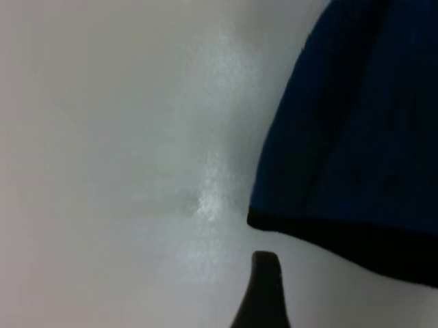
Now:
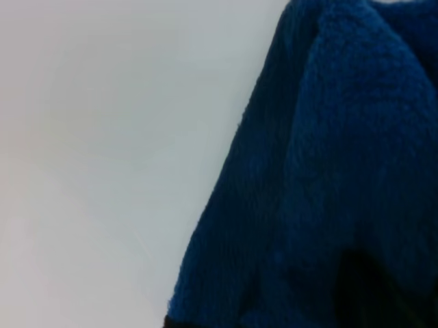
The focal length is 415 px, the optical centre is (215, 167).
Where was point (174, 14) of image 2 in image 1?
out of view
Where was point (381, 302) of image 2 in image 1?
on the gripper
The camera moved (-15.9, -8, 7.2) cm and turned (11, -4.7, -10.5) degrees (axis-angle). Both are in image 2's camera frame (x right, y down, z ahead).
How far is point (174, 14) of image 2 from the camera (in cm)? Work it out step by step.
In image 1: out of view, so can't triangulate
Estimated depth: about 13.7 cm
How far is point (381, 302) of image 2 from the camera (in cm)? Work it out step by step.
In image 1: it moves with the camera, so can't triangulate
Estimated depth: about 9.4 cm
